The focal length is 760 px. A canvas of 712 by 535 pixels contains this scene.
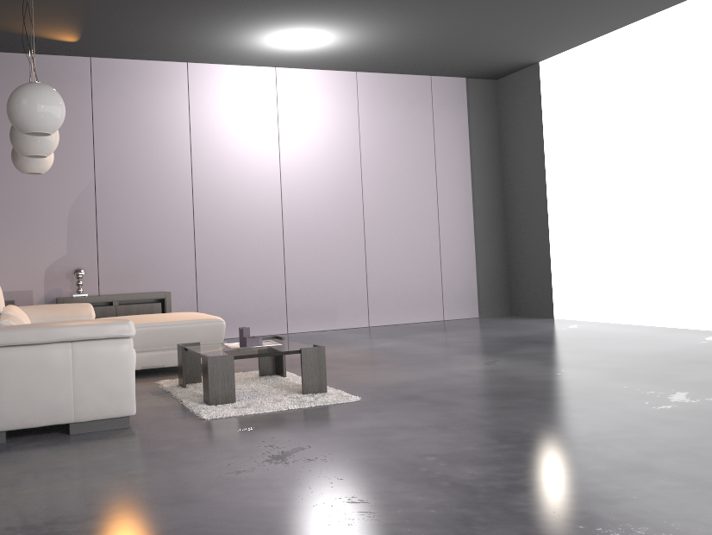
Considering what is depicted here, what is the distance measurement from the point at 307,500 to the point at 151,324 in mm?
3357

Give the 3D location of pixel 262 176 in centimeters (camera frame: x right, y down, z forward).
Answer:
(-104, -101, 844)

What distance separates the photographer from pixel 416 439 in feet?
10.8

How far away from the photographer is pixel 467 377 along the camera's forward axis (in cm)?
491

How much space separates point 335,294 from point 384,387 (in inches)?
162

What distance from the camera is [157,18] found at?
6629mm

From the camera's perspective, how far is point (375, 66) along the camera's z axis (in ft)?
28.7

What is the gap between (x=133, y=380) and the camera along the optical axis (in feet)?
12.4

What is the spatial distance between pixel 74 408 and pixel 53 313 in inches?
97.5

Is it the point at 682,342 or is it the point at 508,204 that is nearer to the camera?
the point at 682,342

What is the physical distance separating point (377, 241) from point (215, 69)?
2694 millimetres

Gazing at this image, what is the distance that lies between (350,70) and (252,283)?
2.73 meters

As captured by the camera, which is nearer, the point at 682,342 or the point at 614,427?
the point at 614,427

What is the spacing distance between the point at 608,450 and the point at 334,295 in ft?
19.4

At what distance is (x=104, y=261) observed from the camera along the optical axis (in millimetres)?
7756

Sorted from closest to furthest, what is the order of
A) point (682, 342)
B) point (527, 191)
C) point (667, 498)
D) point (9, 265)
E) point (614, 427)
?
1. point (667, 498)
2. point (614, 427)
3. point (682, 342)
4. point (9, 265)
5. point (527, 191)

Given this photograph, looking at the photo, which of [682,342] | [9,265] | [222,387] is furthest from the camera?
[9,265]

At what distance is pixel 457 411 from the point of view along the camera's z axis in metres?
3.86

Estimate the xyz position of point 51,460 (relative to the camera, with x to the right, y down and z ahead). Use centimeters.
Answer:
(-128, 81, 320)

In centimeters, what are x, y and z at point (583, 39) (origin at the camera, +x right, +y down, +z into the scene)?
(240, -241, 805)

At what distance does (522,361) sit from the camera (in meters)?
5.54

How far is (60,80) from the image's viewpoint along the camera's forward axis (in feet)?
24.9

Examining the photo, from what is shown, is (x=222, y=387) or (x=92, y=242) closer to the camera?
(x=222, y=387)
